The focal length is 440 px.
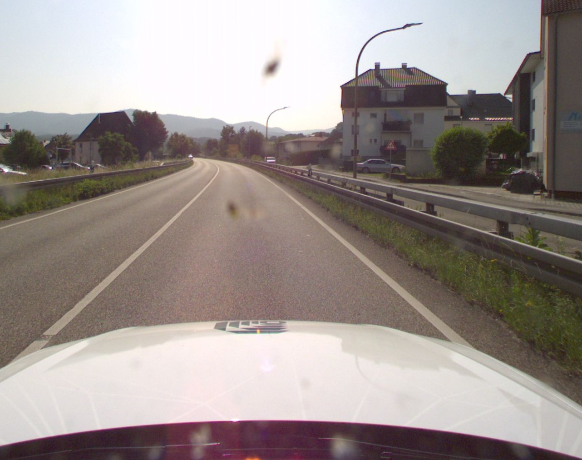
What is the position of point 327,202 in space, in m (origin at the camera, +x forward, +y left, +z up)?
(12.63, -0.98, 0.80)

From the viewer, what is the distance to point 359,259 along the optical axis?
22.2 feet

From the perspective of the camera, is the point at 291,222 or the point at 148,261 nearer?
the point at 148,261

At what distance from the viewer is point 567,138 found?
2138 cm

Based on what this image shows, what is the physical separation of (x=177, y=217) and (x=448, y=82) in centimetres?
5047

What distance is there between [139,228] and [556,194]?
19894 millimetres

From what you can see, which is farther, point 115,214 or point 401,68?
point 401,68

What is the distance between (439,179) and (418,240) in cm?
2781

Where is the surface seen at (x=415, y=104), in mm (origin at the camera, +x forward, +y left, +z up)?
(53418, -14843, 15050)

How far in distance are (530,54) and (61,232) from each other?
40.5 meters

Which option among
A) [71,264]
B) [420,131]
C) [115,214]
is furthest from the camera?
[420,131]

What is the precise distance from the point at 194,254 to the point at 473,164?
3118 centimetres

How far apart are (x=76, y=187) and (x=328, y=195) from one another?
31.2 feet

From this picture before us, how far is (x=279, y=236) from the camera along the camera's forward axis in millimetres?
8545

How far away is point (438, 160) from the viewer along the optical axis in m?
33.9

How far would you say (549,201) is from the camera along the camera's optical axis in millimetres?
21146

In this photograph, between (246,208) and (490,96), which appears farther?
(490,96)

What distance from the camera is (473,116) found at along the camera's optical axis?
74033mm

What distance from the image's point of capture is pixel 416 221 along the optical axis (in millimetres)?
7324

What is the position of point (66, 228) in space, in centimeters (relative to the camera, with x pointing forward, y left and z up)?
(953, 506, 2)

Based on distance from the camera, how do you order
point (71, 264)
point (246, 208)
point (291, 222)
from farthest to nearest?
1. point (246, 208)
2. point (291, 222)
3. point (71, 264)

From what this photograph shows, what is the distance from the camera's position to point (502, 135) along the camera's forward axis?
3809 centimetres

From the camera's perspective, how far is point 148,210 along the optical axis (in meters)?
12.6
